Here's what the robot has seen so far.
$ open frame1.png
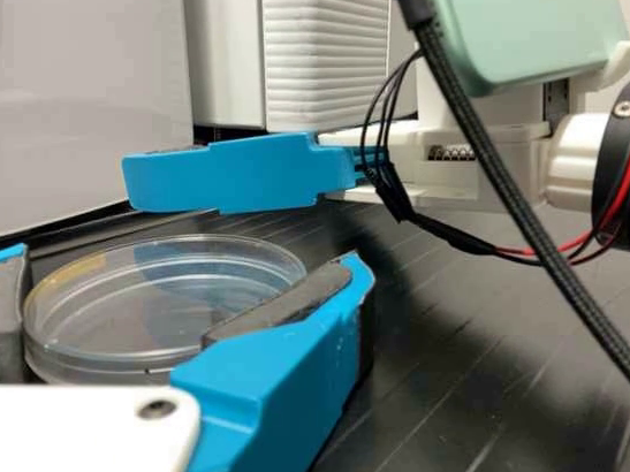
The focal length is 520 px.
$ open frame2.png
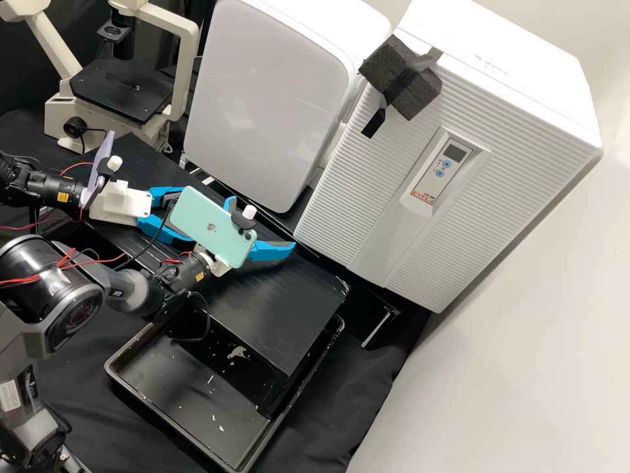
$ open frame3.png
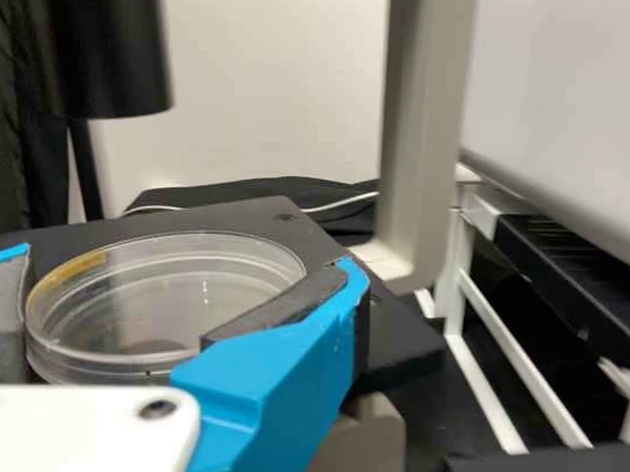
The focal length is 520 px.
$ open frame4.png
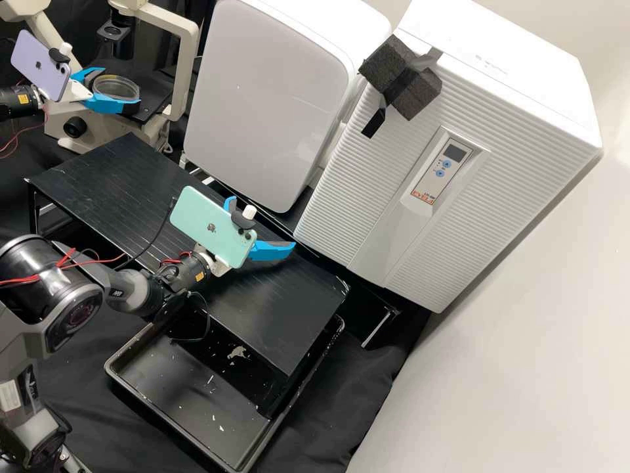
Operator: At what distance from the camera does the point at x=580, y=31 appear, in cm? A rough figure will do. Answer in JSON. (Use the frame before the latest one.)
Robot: {"estimate_cm": 26}
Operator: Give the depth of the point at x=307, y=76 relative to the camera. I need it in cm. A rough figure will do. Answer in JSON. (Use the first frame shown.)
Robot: {"estimate_cm": 38}
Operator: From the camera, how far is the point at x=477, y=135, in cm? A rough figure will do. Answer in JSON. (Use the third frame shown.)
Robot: {"estimate_cm": 38}
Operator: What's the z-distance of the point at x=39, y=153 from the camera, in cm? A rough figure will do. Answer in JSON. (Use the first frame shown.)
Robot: {"estimate_cm": 31}
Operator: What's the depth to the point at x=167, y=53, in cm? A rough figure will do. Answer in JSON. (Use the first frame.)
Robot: {"estimate_cm": 37}
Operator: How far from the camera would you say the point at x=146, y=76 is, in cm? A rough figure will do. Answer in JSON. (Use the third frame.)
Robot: {"estimate_cm": 17}
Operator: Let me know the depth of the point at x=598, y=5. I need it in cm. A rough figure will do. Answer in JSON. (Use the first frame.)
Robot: {"estimate_cm": 18}
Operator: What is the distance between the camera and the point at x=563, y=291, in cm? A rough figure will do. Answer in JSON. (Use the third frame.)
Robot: {"estimate_cm": 27}
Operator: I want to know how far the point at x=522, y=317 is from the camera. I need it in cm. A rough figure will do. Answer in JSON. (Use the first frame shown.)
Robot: {"estimate_cm": 22}
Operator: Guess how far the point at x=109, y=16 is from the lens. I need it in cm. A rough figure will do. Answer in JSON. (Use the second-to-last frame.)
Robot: {"estimate_cm": 16}
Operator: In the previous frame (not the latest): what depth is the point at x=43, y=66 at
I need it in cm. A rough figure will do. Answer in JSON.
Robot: {"estimate_cm": 17}
